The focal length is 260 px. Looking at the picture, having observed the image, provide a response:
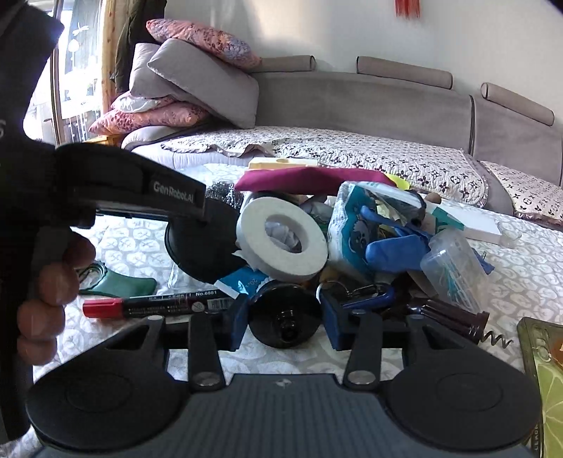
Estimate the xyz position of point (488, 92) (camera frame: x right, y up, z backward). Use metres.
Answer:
(0.902, 0.673, -0.777)

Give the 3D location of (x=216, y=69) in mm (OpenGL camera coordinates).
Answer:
(-289, 705, -876)

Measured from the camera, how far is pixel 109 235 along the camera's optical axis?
21.0cm

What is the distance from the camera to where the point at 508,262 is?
0.18m

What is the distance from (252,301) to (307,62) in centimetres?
125.6

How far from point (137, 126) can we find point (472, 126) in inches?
55.98

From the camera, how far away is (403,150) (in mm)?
740

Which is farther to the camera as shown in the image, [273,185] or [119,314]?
[273,185]

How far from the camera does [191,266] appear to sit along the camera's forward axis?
0.15 m

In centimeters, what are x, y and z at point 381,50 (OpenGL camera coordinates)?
(42.9, 87.4, -91.0)

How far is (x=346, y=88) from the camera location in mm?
1007

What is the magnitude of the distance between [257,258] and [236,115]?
1.06 m

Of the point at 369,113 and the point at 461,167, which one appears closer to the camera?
the point at 461,167

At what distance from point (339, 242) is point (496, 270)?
5.99 inches

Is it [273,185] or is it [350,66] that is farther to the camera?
[350,66]

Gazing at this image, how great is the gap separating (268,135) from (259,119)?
0.37 metres

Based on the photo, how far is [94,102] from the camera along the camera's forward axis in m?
1.10

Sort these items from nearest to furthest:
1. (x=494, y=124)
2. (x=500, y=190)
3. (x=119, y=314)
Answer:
1. (x=119, y=314)
2. (x=500, y=190)
3. (x=494, y=124)

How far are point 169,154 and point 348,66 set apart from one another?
2.912 ft

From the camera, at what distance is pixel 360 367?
0.196 feet

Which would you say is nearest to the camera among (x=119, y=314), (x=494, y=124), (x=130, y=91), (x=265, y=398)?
(x=265, y=398)

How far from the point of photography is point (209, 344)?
70 mm

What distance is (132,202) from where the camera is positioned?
0.07 meters
